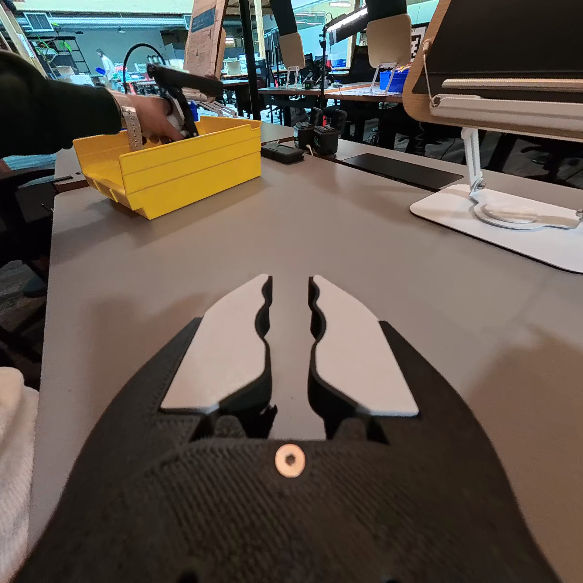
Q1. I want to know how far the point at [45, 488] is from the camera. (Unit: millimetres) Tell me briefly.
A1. 150 mm from the camera.

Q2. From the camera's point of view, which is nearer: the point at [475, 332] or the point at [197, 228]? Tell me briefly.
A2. The point at [475, 332], I think.

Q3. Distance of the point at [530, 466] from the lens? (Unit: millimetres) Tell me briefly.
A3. Maybe 144 mm.

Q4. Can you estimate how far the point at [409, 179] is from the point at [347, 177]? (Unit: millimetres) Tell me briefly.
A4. About 121 mm apart.

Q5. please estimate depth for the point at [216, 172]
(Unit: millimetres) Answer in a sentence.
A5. The depth is 461 mm.

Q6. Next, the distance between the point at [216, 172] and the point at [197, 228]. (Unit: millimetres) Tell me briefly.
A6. Around 146 mm, point to point.

